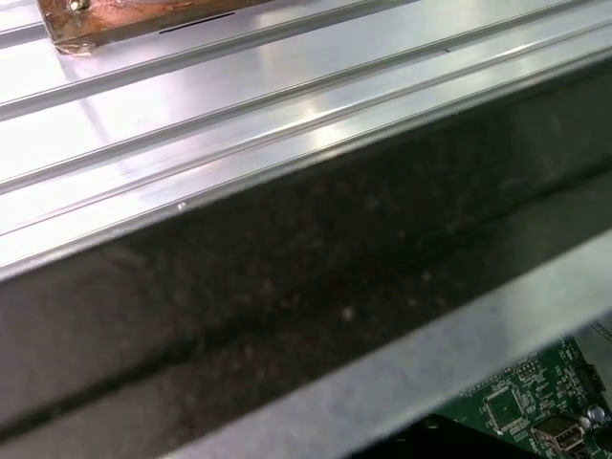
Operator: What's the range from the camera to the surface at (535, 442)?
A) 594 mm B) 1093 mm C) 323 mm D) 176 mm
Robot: D
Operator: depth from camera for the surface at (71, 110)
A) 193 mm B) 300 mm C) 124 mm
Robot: A
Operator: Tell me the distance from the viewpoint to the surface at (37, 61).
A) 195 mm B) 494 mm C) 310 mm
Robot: A
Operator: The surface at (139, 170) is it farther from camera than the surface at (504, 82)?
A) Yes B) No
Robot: B
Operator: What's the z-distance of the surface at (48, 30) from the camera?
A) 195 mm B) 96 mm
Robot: A
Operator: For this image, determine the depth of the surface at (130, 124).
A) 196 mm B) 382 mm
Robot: A
